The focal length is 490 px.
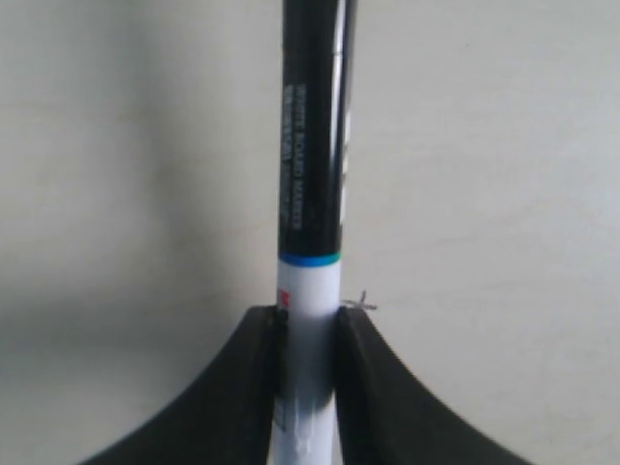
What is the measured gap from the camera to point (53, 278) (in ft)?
0.43

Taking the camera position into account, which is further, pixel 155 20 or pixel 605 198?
pixel 605 198

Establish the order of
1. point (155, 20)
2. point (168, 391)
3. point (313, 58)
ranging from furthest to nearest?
1. point (168, 391)
2. point (155, 20)
3. point (313, 58)

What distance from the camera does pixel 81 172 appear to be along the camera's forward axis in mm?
125

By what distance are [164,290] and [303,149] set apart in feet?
0.20

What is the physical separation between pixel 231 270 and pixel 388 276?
4.3 centimetres

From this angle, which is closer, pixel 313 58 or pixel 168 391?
pixel 313 58

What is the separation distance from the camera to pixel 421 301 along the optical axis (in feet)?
0.47

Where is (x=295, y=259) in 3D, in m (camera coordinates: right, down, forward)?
(-0.003, 0.006, 0.104)

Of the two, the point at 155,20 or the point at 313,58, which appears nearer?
the point at 313,58

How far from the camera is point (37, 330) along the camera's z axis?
0.435 feet

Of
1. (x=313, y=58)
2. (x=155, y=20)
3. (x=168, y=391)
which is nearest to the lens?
(x=313, y=58)

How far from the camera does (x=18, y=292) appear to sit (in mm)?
130

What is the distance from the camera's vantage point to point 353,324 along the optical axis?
10.5 centimetres

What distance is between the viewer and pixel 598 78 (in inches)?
5.23

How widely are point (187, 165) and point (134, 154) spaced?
0.01 m

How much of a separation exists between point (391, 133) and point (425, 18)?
0.098 feet

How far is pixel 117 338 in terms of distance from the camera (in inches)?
5.32

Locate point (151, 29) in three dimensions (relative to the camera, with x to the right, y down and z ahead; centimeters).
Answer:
(-3.9, -5.0, 11.9)

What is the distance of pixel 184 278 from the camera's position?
133mm

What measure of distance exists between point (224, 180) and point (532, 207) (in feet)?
0.28

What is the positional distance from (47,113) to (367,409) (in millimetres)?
103

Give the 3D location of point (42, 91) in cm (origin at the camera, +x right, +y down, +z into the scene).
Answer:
(-6.5, -3.4, 12.0)
